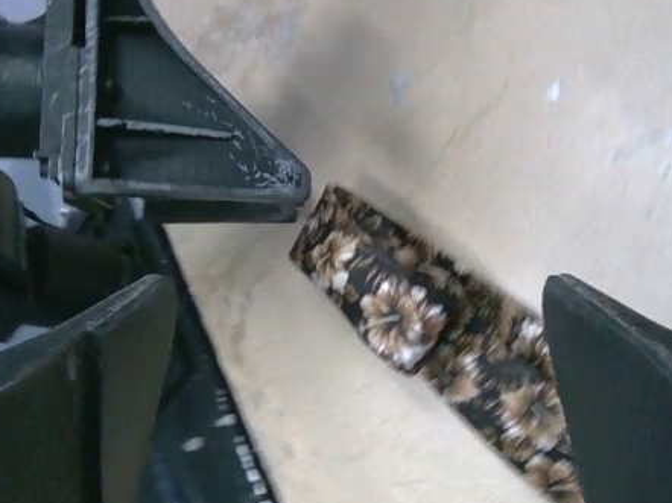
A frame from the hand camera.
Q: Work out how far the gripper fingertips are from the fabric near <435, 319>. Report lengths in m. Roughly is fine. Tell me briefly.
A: The separation between the fingertips and the fabric near <435, 319> measures 0.11 meters.
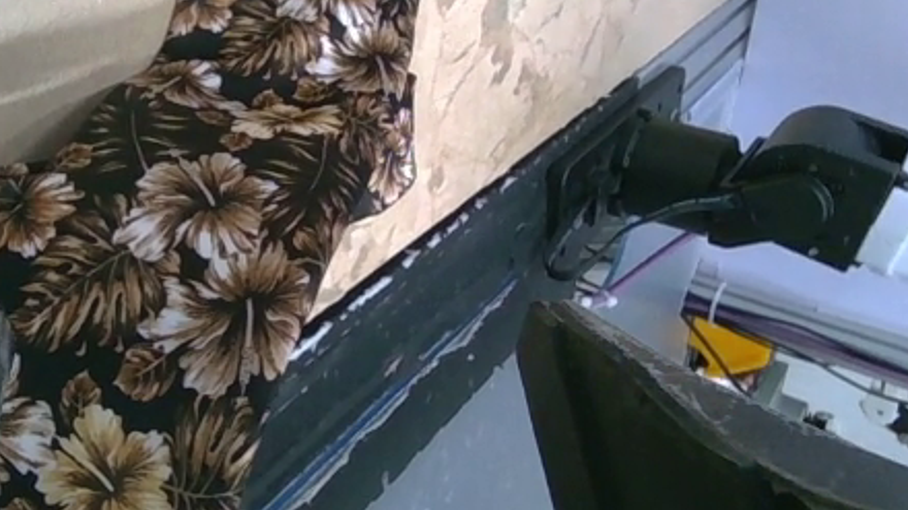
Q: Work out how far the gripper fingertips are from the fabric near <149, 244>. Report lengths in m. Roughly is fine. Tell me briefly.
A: The separation between the fingertips and the fabric near <149, 244> measures 0.03 meters.
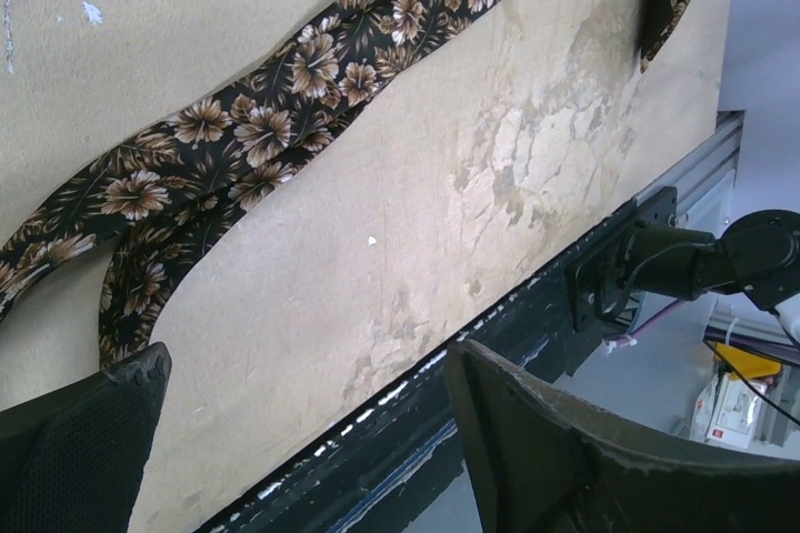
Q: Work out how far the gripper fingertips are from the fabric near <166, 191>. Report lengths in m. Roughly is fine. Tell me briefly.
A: The separation between the fingertips and the fabric near <166, 191> measures 0.08 meters.
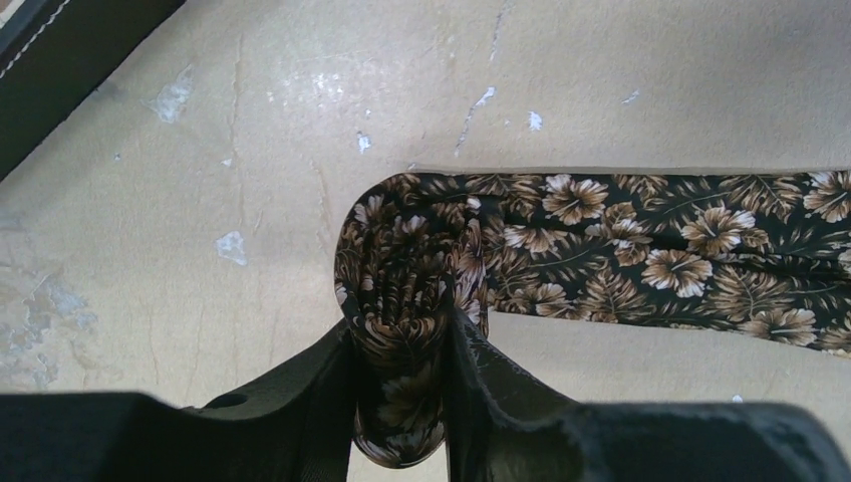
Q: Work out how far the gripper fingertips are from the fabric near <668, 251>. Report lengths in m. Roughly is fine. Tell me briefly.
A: The separation between the fingertips and the fabric near <668, 251> measures 0.11 meters.
